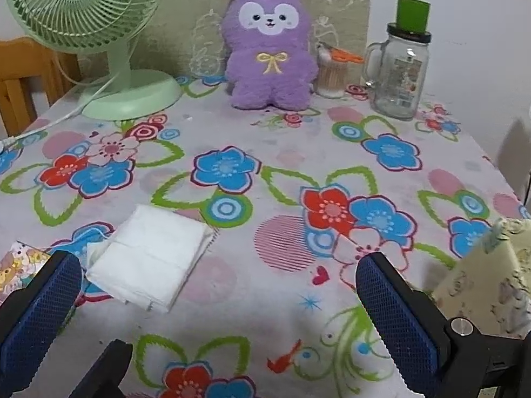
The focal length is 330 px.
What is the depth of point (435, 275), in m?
0.23
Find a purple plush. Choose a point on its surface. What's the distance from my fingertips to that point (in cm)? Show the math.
Where the fingertips would meet: pixel (220, 251), depth ≈ 12.9 cm
Purple plush: pixel (267, 25), depth ≈ 46.2 cm
Ahead = object depth - fingertip depth = 46.2 - 12.9 = 33.3 cm
Right of the fingertips ≈ 7.2 cm
Down from the fingertips ≈ -23.7 cm
Straight-line distance = √(ahead² + right² + down²) = √(33.3² + 7.2² + (-23.7)²) = 41.5 cm
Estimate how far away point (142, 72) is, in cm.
57.6
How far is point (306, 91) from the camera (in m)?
0.48
